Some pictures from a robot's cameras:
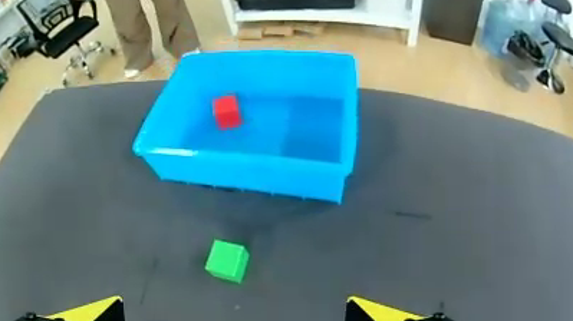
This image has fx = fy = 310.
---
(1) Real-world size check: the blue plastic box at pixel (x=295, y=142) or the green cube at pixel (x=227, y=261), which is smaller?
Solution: the green cube
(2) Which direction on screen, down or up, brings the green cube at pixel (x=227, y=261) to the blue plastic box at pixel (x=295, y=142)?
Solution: up
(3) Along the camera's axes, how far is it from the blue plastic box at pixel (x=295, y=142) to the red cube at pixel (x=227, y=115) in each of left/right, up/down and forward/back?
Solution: left: 8.1 centimetres, then up: 3.6 centimetres, then forward: 1.1 centimetres
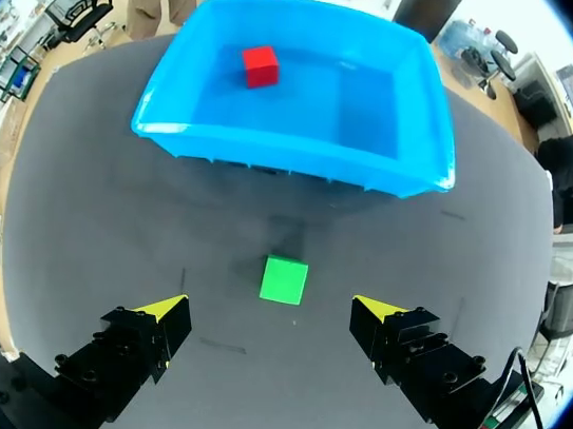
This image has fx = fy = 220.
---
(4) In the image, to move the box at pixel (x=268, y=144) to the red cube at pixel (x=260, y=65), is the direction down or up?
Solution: up
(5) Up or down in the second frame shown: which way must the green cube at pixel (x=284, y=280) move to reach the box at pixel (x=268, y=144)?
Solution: up
